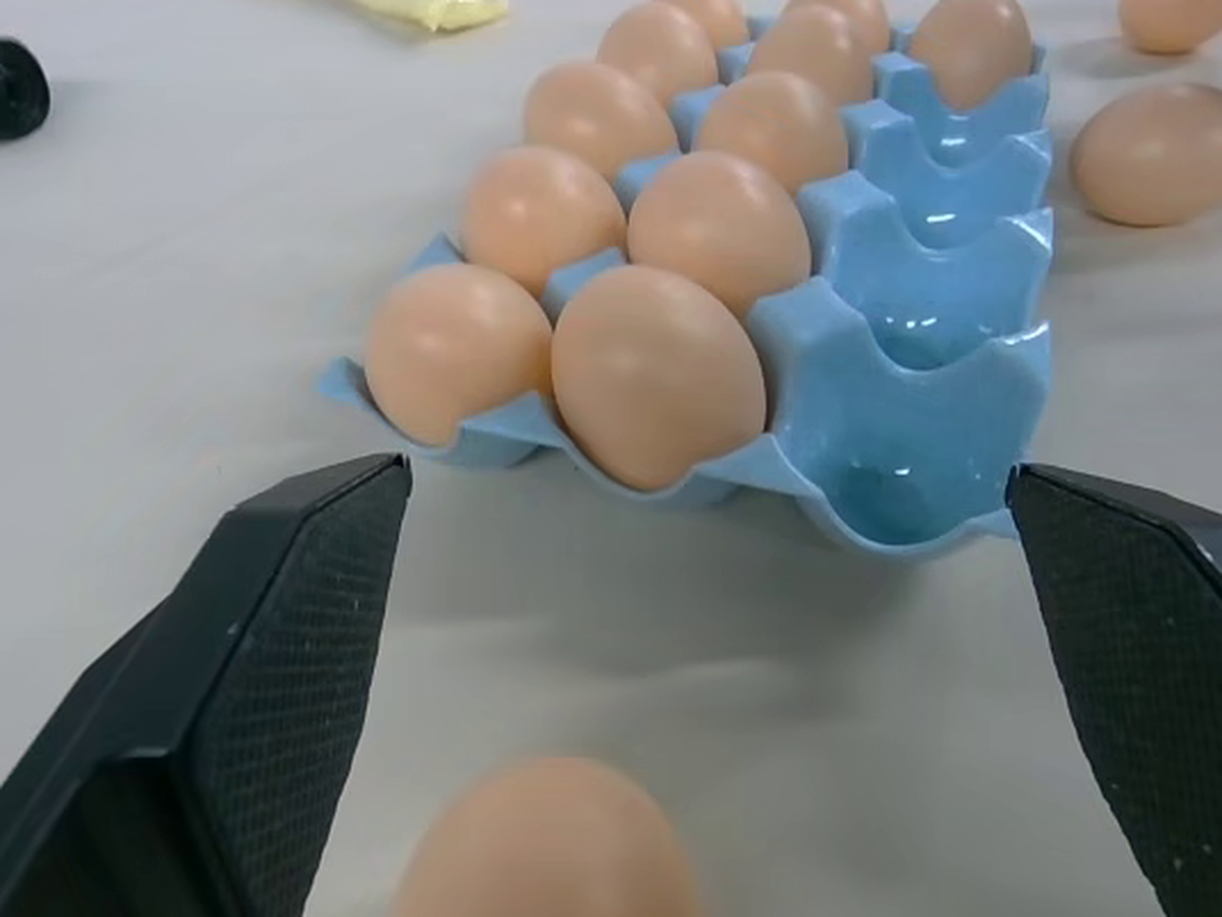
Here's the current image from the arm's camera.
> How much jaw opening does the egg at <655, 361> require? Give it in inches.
Around 1.5 inches, I'd say.
